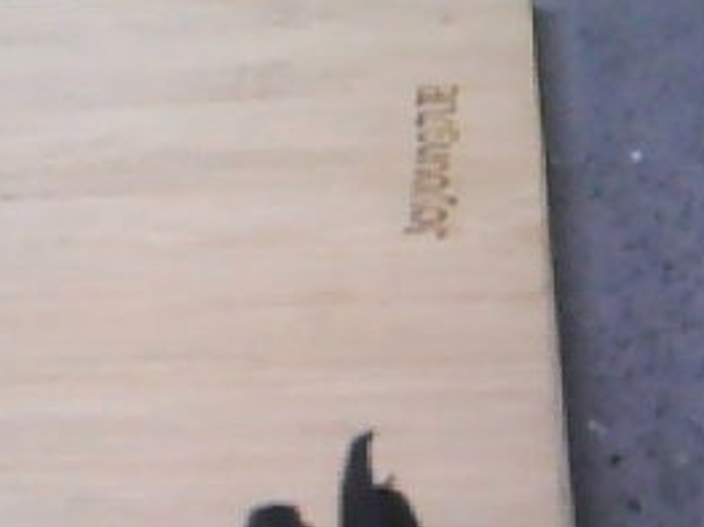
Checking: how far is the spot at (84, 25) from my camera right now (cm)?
37.4 cm
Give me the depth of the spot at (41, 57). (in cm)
35.9 cm
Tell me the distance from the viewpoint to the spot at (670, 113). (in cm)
33.2 cm
